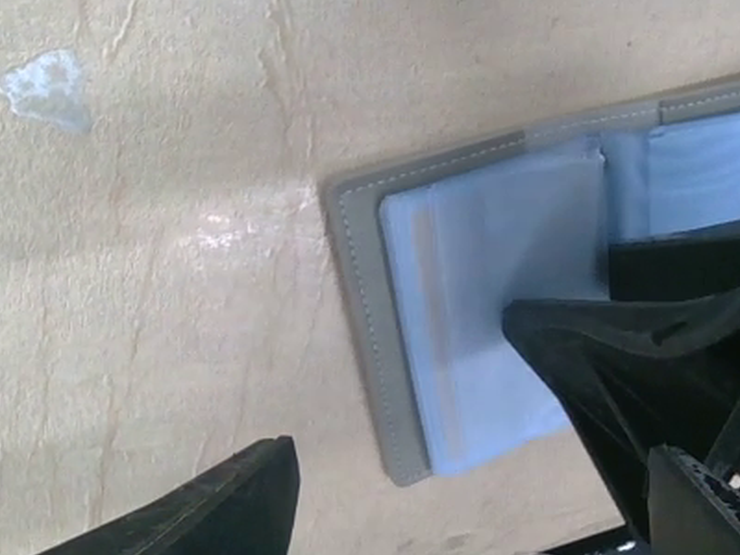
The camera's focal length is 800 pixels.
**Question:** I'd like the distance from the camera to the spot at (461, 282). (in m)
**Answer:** 0.231

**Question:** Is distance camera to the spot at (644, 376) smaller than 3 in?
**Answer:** No

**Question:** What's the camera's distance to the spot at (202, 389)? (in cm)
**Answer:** 22.4

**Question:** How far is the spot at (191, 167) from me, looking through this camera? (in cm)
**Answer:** 20.1

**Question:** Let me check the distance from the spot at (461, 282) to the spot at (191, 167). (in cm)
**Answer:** 7.9

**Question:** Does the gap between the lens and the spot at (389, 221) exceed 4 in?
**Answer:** Yes

